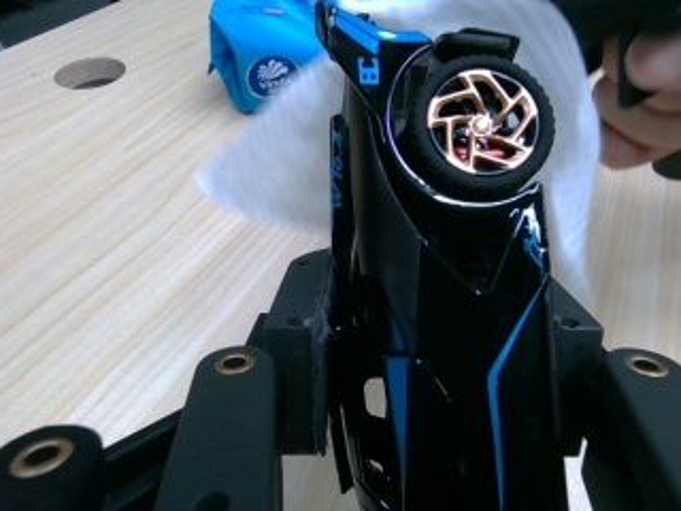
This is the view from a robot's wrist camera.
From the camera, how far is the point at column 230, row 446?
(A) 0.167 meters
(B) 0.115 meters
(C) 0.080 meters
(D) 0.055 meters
D
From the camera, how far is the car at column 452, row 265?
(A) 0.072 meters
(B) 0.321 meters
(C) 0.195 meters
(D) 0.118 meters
A
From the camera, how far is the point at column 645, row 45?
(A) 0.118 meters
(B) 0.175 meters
A
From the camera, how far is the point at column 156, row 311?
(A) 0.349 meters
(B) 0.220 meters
B
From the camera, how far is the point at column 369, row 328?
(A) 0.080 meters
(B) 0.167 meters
A
